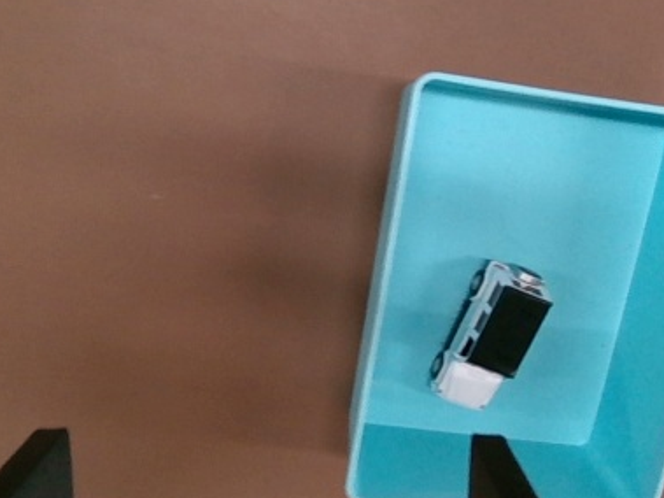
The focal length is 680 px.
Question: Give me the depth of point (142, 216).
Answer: approx. 54.8 cm

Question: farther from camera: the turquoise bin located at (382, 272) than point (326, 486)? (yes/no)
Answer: no

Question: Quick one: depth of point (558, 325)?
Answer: approx. 59.5 cm

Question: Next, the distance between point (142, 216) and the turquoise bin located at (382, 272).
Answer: approx. 20.7 cm

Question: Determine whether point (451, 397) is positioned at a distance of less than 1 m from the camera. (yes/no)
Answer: yes

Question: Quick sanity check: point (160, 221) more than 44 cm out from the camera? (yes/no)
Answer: yes

